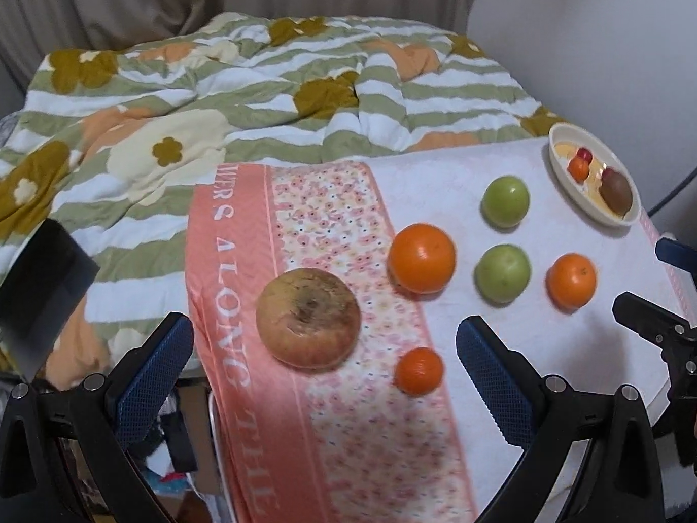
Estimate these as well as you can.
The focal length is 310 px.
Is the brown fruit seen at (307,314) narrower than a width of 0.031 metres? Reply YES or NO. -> NO
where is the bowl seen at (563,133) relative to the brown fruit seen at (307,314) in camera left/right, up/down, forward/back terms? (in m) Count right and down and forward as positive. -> 0.397, -0.207, 0.195
